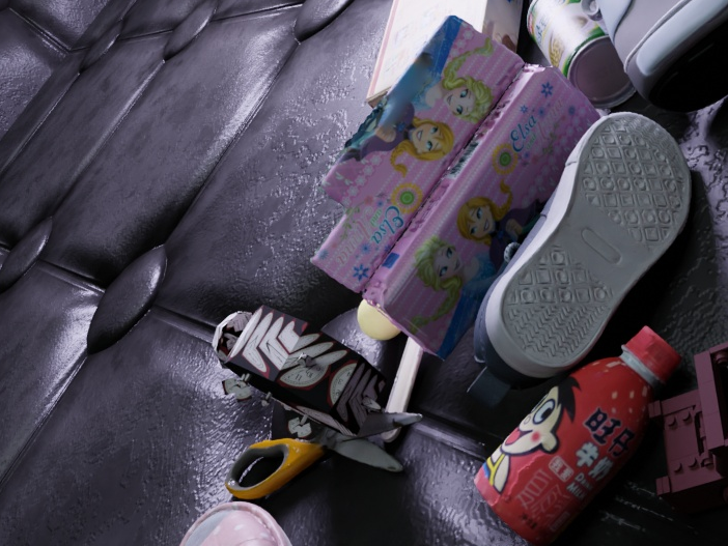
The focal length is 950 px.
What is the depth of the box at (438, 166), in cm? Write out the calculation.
Edges: (551, 68), (392, 323)
Real span parallel to the image plane ≈ 22.4 cm
Apparent span = √((551 − 392)² + (323 − 68)²) = 301 px
Depth = focal length × real span / apparent span = 950 × 22.4 / 301 = 70.7 cm
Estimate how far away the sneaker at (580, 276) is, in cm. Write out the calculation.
Edges: (662, 126), (491, 406)
Real span parallel to the image plane ≈ 22.0 cm
Apparent span = √((662 − 491)² + (406 − 126)²) = 328 px
Depth = focal length × real span / apparent span = 950 × 22.0 / 328 = 63.7 cm
